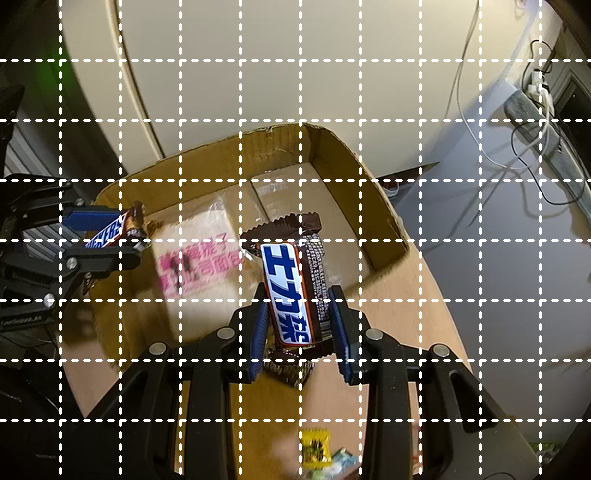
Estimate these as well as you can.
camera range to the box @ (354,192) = 21.8 cm.
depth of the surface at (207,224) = 18.0 cm.
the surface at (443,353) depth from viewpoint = 6.2 cm.
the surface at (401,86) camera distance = 23.8 cm.
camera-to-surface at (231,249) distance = 17.5 cm.
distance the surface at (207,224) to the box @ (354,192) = 14.1 cm.
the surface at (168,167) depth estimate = 18.6 cm.
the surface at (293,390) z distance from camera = 16.7 cm.
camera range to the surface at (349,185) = 22.3 cm.
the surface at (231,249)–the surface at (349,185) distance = 13.0 cm.
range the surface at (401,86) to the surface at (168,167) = 30.2 cm.
